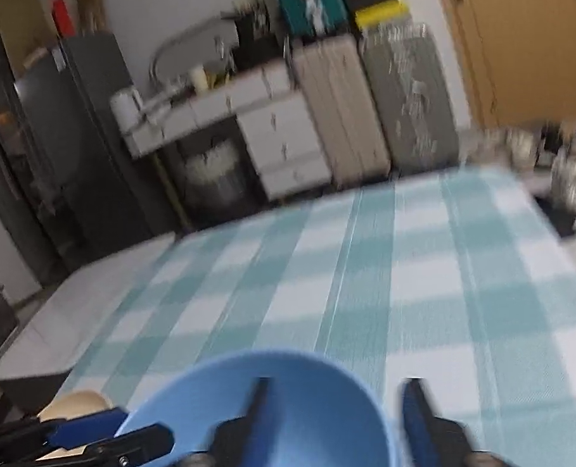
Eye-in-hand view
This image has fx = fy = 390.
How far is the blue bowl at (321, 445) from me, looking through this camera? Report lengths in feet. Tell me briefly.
It's about 0.7 ft away.
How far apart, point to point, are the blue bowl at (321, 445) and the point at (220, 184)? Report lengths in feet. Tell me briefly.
They're about 6.2 ft apart.
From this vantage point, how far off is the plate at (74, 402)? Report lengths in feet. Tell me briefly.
I'd estimate 1.2 ft.
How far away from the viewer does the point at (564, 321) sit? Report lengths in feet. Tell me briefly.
That's 0.9 ft.
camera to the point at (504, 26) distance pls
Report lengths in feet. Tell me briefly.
Roughly 5.8 ft from the viewpoint.
